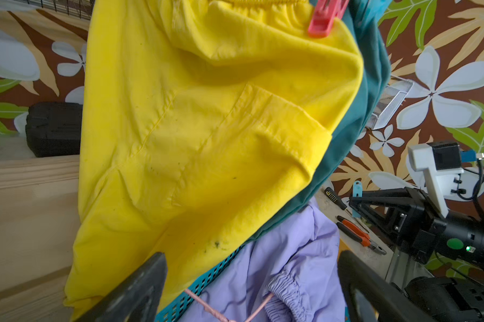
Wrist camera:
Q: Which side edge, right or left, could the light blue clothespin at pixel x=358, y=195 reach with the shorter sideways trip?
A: Right.
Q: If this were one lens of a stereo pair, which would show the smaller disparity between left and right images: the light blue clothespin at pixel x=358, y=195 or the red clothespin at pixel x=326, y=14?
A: The light blue clothespin.
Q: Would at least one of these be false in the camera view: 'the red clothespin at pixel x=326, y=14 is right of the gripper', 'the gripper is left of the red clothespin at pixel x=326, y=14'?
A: No.
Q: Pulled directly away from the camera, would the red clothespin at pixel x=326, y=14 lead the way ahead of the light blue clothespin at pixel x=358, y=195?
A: No.
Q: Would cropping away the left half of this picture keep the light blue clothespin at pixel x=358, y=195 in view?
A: Yes.
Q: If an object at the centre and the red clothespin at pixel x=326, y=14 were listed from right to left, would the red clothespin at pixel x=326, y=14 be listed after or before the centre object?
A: Before.
